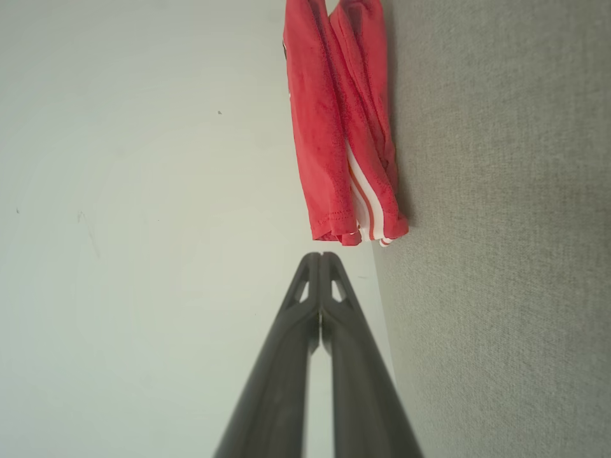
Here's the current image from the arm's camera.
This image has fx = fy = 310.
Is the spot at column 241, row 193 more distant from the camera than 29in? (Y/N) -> N
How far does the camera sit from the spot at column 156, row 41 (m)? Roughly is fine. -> 0.48
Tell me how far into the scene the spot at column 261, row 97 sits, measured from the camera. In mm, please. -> 525
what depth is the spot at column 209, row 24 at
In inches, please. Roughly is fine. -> 19
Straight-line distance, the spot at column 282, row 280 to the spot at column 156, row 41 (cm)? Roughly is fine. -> 45
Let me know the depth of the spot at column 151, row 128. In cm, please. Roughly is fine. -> 54
